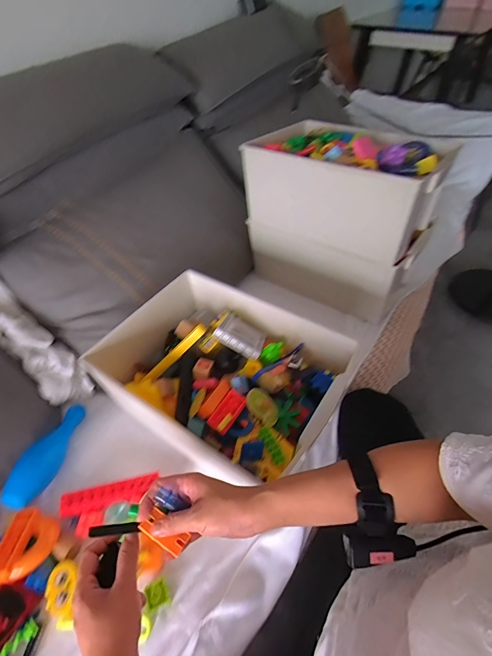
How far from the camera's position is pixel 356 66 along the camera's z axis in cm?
181.8

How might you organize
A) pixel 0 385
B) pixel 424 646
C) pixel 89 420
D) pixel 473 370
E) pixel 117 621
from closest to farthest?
pixel 424 646 → pixel 117 621 → pixel 0 385 → pixel 89 420 → pixel 473 370

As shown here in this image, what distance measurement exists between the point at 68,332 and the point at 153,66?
2.239ft

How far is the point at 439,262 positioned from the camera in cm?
125.5

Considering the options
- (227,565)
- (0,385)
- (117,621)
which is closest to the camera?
(117,621)

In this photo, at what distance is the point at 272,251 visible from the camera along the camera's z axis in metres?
0.889

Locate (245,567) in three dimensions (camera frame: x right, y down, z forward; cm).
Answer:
(-0.1, 37.3, 52.3)

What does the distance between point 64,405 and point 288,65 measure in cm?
131.6

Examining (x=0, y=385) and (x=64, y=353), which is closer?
(x=0, y=385)

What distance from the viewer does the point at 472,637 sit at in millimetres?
194

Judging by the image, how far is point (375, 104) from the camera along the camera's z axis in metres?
1.434

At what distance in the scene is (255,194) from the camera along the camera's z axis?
0.788 meters

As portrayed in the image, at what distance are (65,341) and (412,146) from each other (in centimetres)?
88.8

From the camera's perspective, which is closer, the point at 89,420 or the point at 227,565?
the point at 227,565

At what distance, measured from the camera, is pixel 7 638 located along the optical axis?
44.6 cm

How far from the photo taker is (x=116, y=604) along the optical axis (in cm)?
32.8

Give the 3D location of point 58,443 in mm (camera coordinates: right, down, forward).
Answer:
(-357, 221, 642)

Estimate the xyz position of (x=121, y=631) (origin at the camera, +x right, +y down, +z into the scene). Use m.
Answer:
(-0.117, 0.285, 0.314)

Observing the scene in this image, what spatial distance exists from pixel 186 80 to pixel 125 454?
3.168 feet

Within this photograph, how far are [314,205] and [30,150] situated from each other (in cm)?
58.1

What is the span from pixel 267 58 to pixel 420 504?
5.023 ft

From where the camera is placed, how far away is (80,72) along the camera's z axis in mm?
719

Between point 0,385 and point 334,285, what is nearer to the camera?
point 0,385
